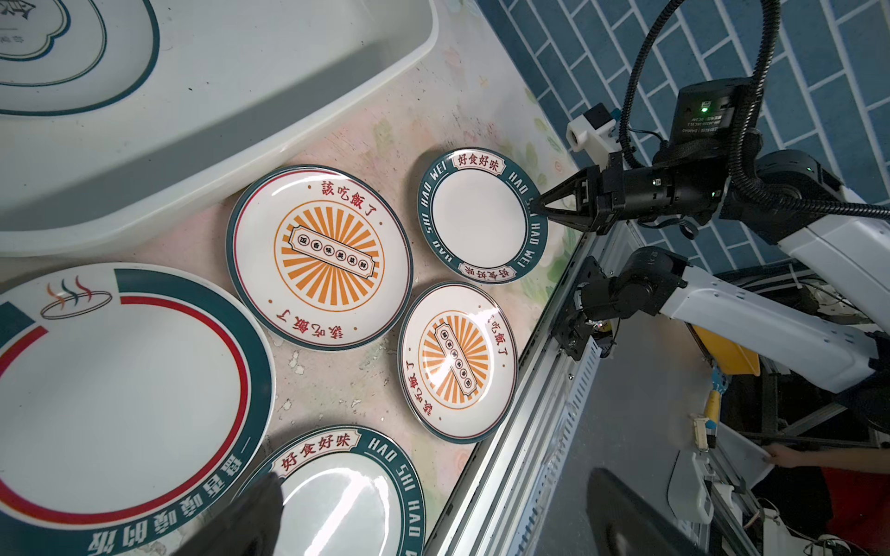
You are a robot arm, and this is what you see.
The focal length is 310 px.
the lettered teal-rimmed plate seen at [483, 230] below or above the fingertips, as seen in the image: Above
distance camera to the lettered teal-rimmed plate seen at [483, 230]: 45.4 centimetres
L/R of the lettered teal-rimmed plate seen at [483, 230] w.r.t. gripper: Right
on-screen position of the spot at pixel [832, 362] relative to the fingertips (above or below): Above
